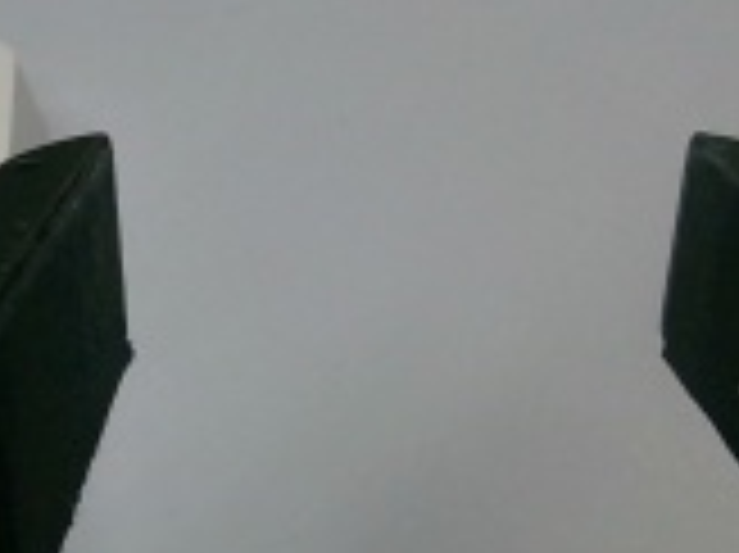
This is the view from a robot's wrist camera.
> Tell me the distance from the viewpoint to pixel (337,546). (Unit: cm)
Approximately 23.5 cm.
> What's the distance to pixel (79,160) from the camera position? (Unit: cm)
Approximately 9.9 cm.
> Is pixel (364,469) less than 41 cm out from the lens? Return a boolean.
True
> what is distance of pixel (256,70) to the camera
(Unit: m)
Approximately 0.352 m.
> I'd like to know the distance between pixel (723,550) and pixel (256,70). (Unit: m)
Approximately 0.221 m.
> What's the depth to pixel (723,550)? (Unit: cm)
Approximately 23.0 cm.
